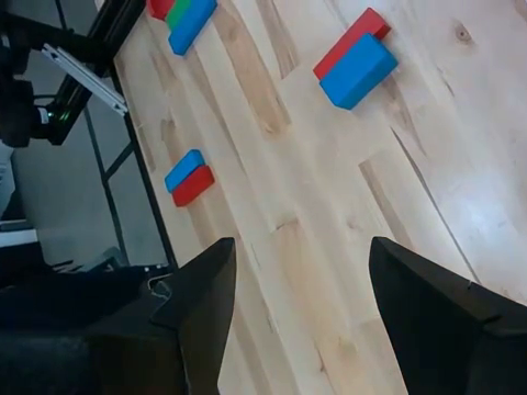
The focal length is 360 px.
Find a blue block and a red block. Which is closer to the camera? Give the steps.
Blue block: pixel (368, 64), depth ≈ 29.8 cm
Red block: pixel (199, 181), depth ≈ 47.1 cm
Compare the depths: 29.8 < 47.1
Closer: blue block
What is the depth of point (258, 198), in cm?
41.9
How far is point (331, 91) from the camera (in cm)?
32.1
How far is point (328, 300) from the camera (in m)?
0.362
